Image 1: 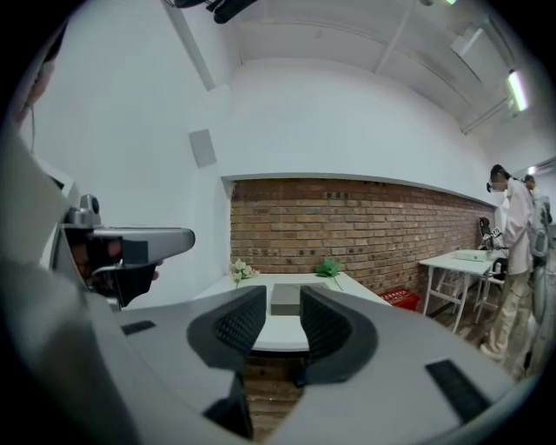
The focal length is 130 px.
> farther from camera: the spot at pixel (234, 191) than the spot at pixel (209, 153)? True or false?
True.
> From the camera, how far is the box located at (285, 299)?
About 43.3cm.
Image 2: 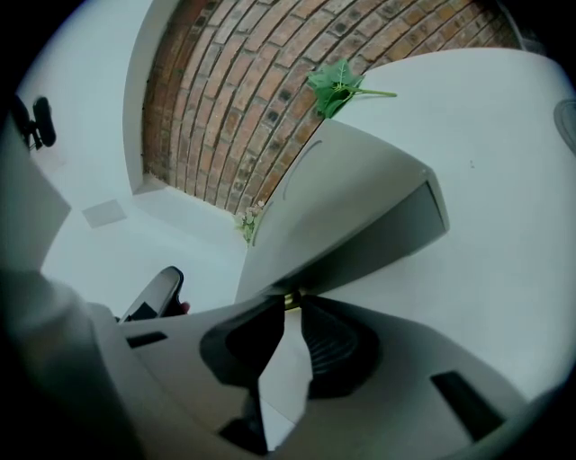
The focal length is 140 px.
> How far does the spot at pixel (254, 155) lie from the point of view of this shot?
About 47.4cm.
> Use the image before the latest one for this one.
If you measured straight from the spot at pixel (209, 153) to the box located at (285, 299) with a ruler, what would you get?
About 90.0cm.
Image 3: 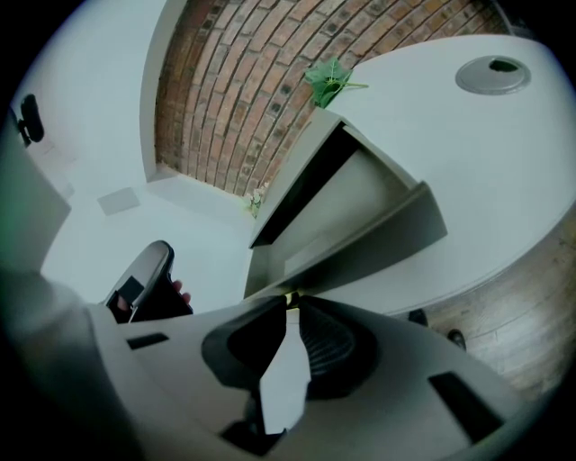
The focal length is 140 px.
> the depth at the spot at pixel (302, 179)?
About 14.2cm.
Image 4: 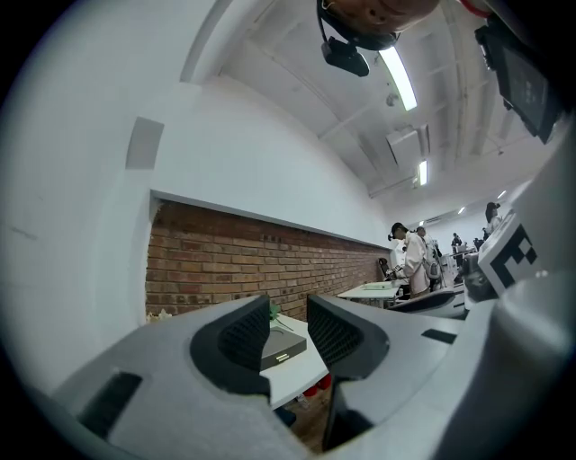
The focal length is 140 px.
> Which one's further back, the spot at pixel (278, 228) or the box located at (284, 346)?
The spot at pixel (278, 228).
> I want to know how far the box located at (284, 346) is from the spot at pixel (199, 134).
About 121.6cm.
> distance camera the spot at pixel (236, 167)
About 83.1cm.
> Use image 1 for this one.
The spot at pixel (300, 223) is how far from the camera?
About 92.0cm.
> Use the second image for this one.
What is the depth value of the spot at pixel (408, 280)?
About 6.2cm.
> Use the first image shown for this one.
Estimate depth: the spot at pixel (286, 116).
About 85.3cm.
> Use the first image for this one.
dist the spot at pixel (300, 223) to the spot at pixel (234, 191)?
About 55.4cm.
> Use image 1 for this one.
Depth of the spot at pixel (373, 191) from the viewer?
About 93.6cm.
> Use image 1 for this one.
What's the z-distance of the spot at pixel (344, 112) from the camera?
About 85.9cm.
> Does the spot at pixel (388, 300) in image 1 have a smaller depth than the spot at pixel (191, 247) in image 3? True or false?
False.
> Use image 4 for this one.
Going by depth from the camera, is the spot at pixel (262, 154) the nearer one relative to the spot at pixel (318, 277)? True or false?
True.
